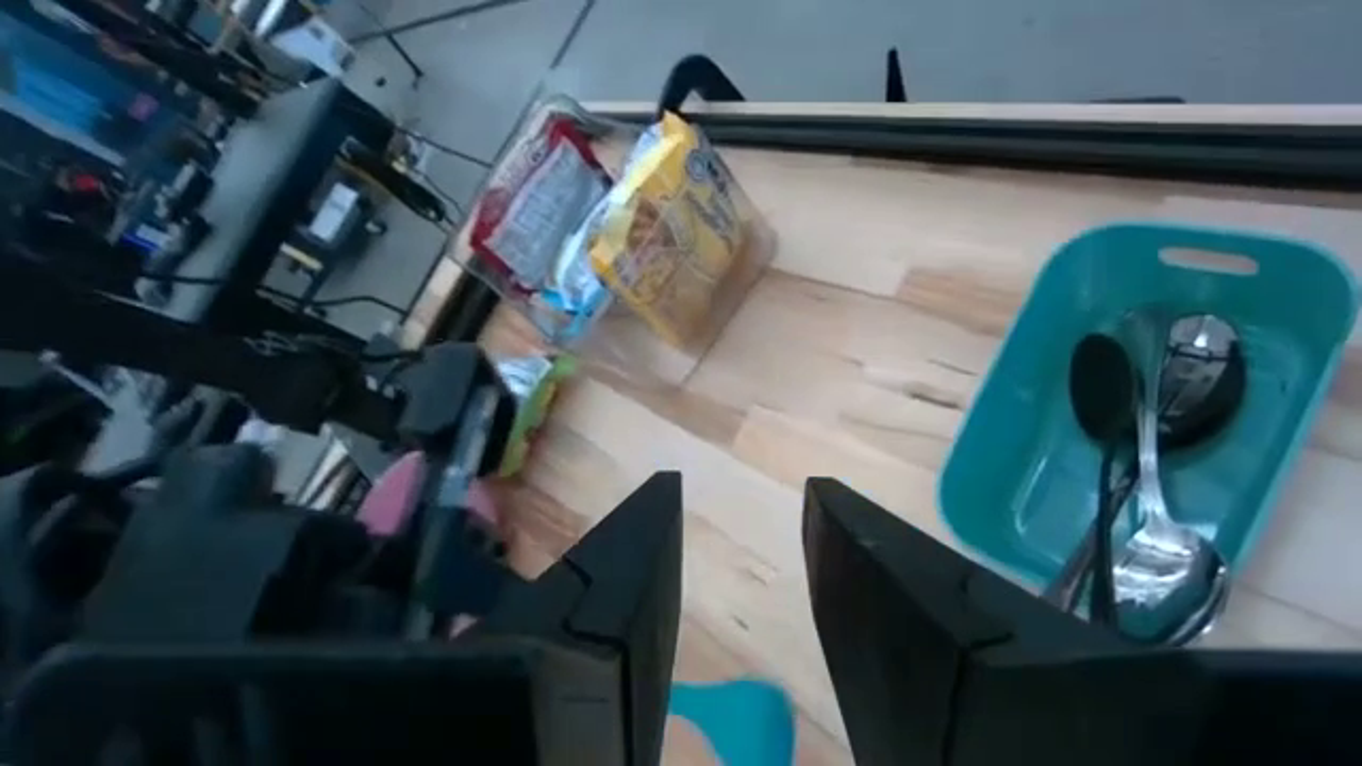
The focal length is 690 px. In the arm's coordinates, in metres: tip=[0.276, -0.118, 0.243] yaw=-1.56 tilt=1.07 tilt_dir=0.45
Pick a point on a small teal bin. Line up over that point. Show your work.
Small teal bin: pixel (1018, 477)
Where the gripper would land: (1094, 693)
Gap right in the image ≈ -0.004 m
Gap up in the image ≈ 0.091 m
Image right, in the arm's axes = (cos(yaw), sin(yaw)) = (cos(-1.56), sin(-1.56)) = (0.011, -1.000)
Image up, in the arm's axes = (-sin(yaw), cos(yaw)) = (1.000, 0.011)
Move = gap right × image right + gap up × image up = -0.004 × (0.011, -1.000) + 0.091 × (1.000, 0.011) = (0.091, 0.005) m
New position = tip + move = (0.276, -0.118) + (0.091, 0.005) = (0.367, -0.113) m
Length of the move = √(0.091² + 0.005²) = 0.091 m
Lined up before the move (within 0.02 m)? 0.091 ≥ 0.02, so no
